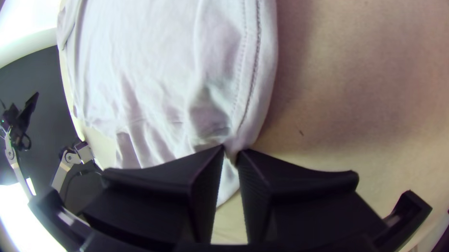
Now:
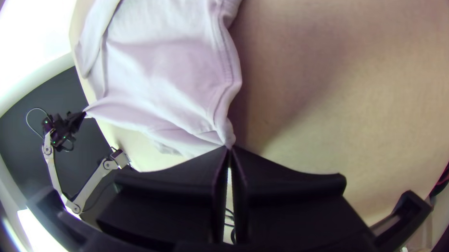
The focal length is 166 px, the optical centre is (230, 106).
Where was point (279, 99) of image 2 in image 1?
[337, 95]
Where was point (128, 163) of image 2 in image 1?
[92, 159]
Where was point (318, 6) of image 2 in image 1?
out of view
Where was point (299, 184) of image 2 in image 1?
on the gripper
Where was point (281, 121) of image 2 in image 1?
[329, 137]
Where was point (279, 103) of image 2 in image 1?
[336, 102]
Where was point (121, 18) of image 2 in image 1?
out of view
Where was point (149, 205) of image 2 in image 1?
on the gripper
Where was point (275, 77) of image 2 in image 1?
[340, 54]
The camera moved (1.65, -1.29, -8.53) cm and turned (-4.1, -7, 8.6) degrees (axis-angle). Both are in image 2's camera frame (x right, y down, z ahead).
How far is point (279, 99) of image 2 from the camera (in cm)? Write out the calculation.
Match in image 1: (337, 95)
Lens distortion: too large to triangulate
Depth ~ 15.0 cm
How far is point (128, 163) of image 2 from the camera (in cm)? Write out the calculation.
Match in image 1: (92, 159)
Lens distortion: too large to triangulate
Depth ~ 61.3 cm
